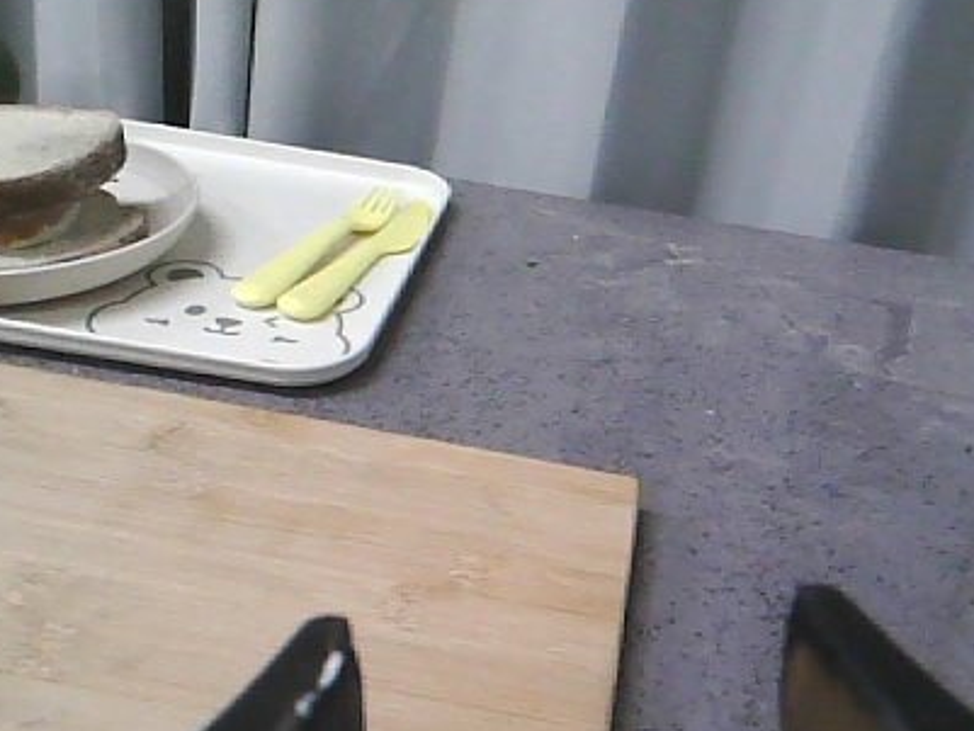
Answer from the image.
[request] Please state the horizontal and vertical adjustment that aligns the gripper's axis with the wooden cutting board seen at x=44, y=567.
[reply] It's 16.1 centimetres left and 11.6 centimetres down in the gripper's frame.
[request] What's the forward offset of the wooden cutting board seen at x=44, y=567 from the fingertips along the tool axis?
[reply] Roughly 22.3 centimetres ahead of the tips.
